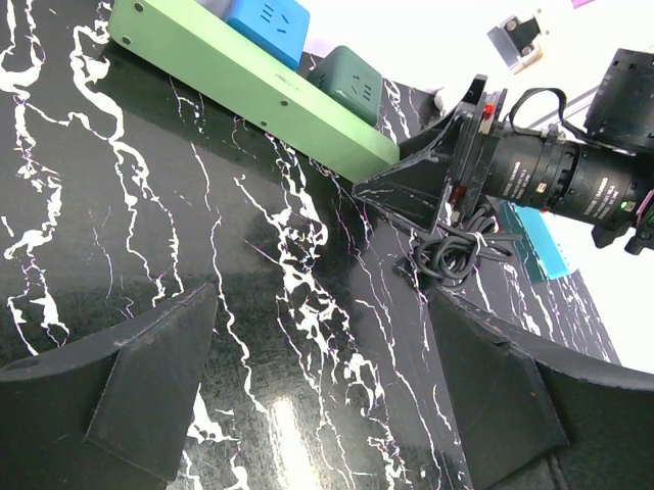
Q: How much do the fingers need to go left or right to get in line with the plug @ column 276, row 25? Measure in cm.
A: Left by 4 cm.
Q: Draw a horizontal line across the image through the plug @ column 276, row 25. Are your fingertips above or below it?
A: Below.
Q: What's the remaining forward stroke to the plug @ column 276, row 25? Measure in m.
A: 0.24 m.
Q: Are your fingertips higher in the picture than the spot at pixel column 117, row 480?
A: Yes.
